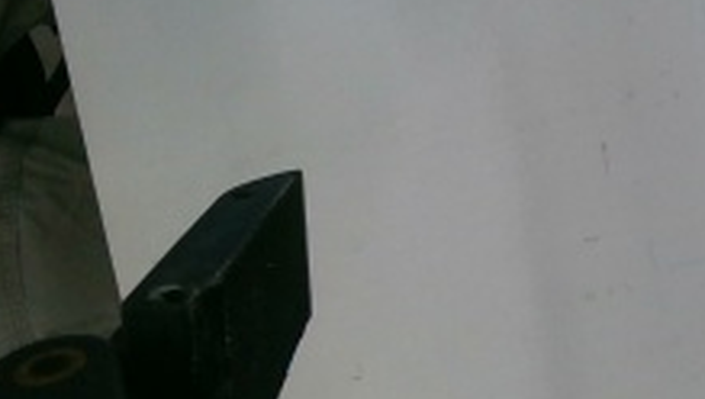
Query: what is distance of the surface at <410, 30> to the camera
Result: 32.4 cm
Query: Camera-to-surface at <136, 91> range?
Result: 34.1 cm
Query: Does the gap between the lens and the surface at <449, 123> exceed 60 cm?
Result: No
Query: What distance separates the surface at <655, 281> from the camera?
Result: 31.8 cm
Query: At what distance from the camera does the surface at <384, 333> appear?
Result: 33.4 cm
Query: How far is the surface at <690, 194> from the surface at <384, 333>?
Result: 16.0 cm
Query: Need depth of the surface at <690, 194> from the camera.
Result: 31.3 cm
